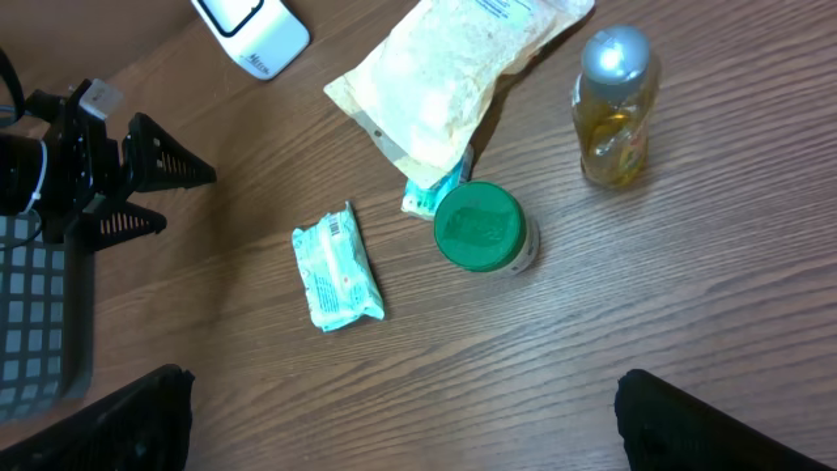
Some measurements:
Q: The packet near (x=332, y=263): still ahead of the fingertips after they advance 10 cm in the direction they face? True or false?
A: True
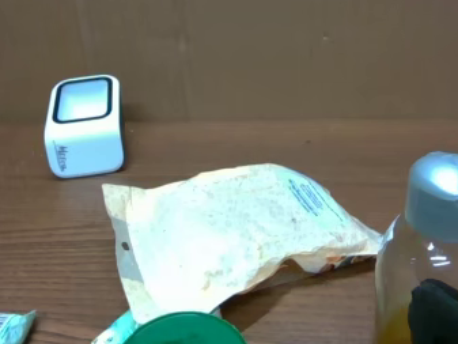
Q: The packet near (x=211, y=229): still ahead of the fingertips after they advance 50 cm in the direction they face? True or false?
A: False
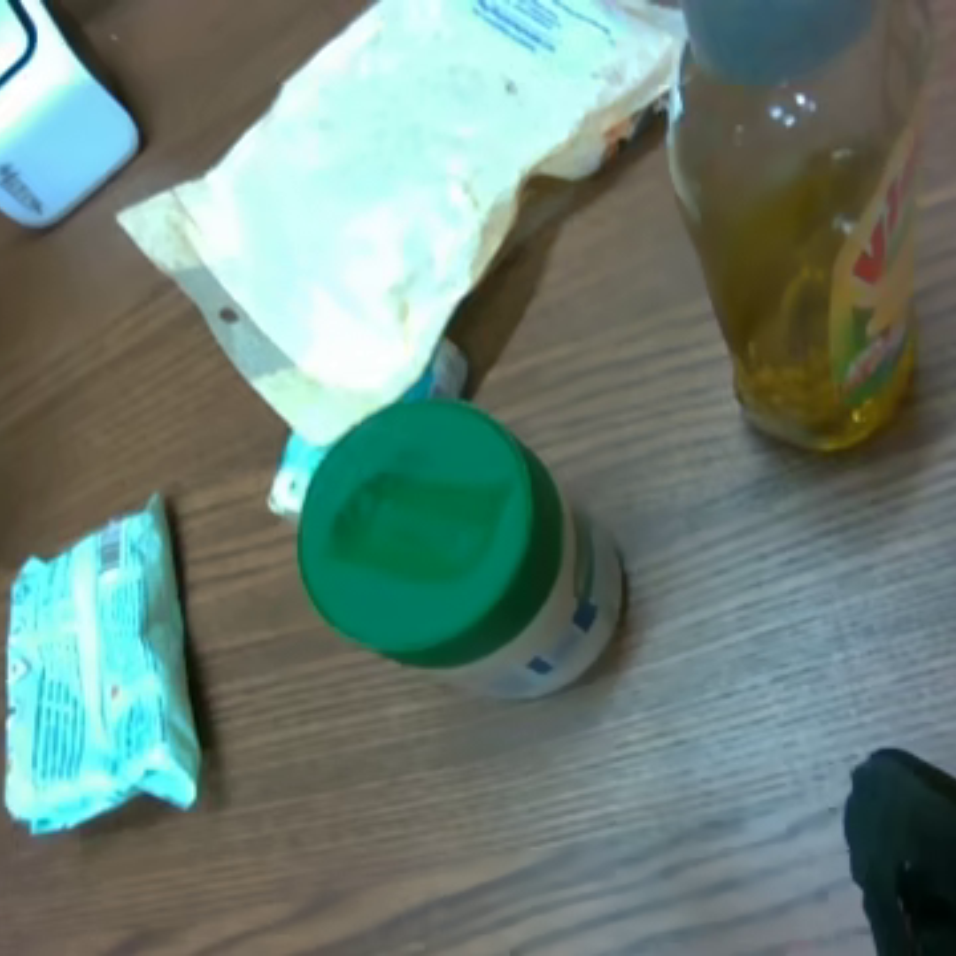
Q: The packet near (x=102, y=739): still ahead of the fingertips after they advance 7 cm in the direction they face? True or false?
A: True
